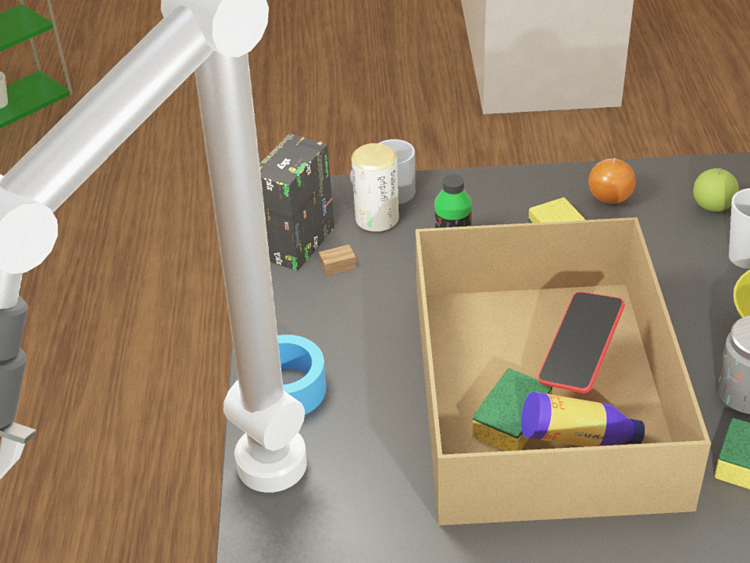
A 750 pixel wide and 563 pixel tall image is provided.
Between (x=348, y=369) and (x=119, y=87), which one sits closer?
(x=119, y=87)

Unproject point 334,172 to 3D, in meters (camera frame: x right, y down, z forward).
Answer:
(-0.102, -0.275, 2.986)

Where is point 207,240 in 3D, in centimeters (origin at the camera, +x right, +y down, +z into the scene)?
(-39.7, -9.7, 280.3)

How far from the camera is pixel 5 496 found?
2250 millimetres

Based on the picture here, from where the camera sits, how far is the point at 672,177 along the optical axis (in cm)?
185.9

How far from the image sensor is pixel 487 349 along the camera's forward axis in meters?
1.586

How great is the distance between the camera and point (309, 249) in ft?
5.712

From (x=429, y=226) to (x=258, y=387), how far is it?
551mm

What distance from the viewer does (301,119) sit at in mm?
3172

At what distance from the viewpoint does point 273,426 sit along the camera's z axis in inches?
53.17

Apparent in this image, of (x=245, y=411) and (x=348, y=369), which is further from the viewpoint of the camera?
(x=348, y=369)

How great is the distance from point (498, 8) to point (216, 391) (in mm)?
1216

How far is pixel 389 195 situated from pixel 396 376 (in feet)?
1.026

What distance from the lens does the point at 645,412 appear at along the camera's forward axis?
4.894 feet

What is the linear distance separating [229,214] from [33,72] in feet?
8.040

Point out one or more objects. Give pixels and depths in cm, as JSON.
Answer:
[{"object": "phone", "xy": [581, 342], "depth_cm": 149.3}, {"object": "can", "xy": [375, 187], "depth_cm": 172.6}]

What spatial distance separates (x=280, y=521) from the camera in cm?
139.1

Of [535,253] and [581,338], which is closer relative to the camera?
[581,338]
